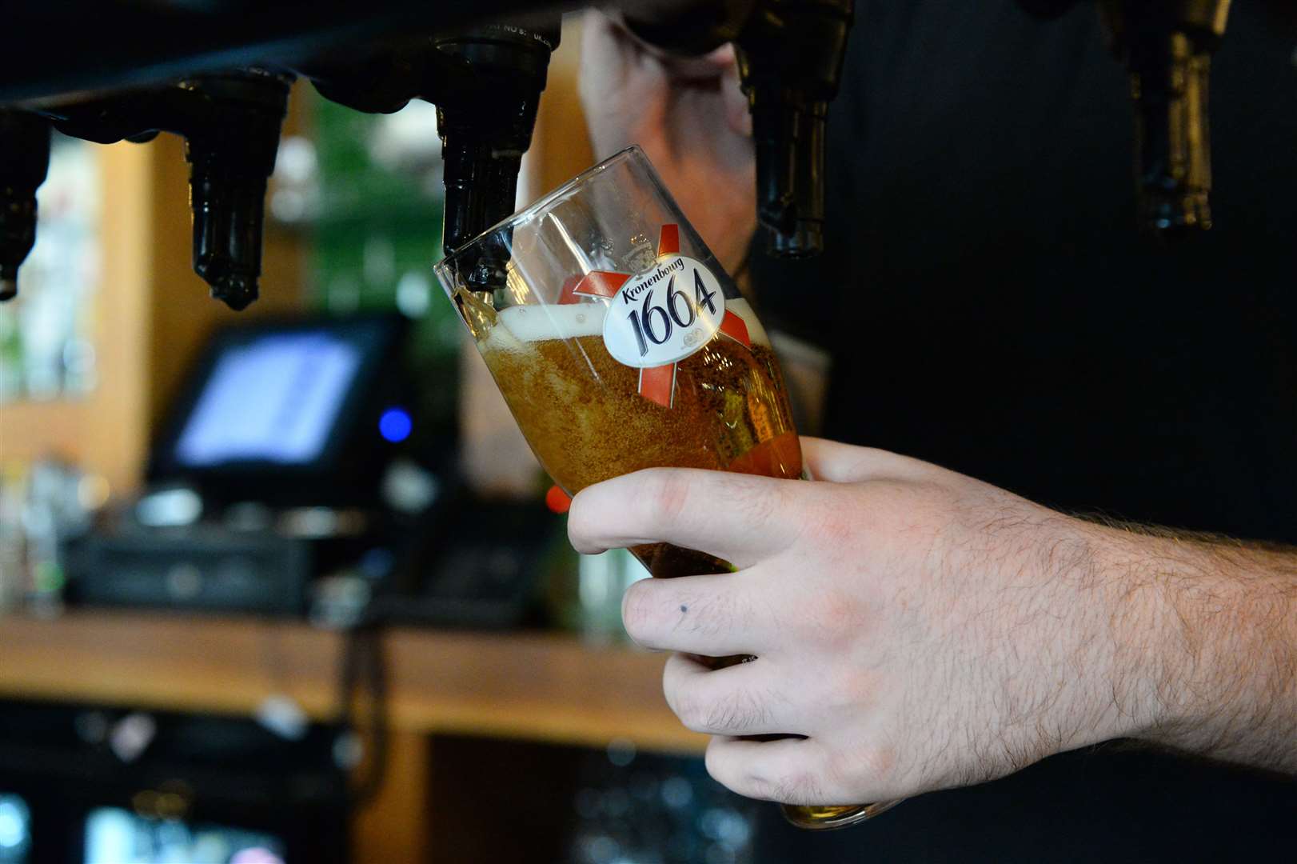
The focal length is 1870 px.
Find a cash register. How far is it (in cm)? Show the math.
Location: (266, 476)
Edge pixels: (81, 603), (404, 331)
Span in pixels = √((404 - 81)² + (603 - 331)²) = 422 px
Actual span ≈ 44.5 cm
Depth = focal length × actual span / span in pixels = 1870 × 44.5 / 422 = 197.2 cm
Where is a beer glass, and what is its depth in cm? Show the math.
Location: (628, 354)
Edge pixels: (540, 204), (887, 806)
Span in pixels = √((887 - 540)² + (806 - 204)²) = 695 px
Actual span ≈ 24.1 cm
Depth = focal length × actual span / span in pixels = 1870 × 24.1 / 695 = 64.8 cm
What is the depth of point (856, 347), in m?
1.02
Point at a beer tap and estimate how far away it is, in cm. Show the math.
Location: (466, 110)
Edge pixels: (414, 41), (502, 266)
Span in pixels = √((502 - 414)² + (266 - 41)²) = 242 px
Actual span ≈ 7.3 cm
Depth = focal length × actual span / span in pixels = 1870 × 7.3 / 242 = 56.4 cm
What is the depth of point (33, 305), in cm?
235.1
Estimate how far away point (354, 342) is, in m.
2.02
